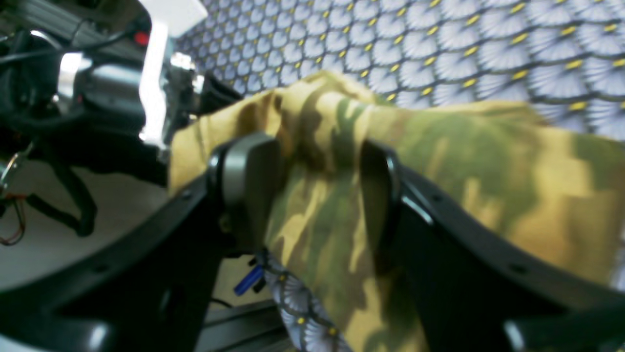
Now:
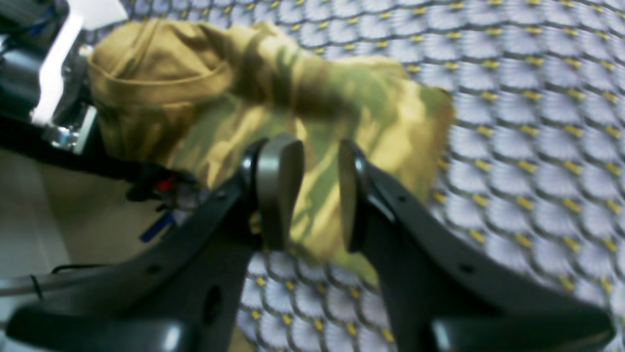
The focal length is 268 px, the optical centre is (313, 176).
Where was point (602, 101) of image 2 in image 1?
out of view
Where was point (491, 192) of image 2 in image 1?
out of view
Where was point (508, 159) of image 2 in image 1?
out of view
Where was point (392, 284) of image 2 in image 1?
on the gripper
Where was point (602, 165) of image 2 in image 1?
out of view
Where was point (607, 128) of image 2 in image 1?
out of view
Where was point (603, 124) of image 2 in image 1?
out of view
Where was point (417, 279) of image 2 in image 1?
on the gripper
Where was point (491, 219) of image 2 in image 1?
out of view
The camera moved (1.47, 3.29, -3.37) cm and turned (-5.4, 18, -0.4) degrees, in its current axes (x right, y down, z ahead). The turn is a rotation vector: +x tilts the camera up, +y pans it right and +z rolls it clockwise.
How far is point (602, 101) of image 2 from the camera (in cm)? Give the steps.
Match in image 1: out of view, so can't triangulate
Estimated depth ≈ 18.6 cm
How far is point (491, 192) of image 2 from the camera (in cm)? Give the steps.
Match in image 1: out of view, so can't triangulate
Estimated depth ≈ 19.8 cm
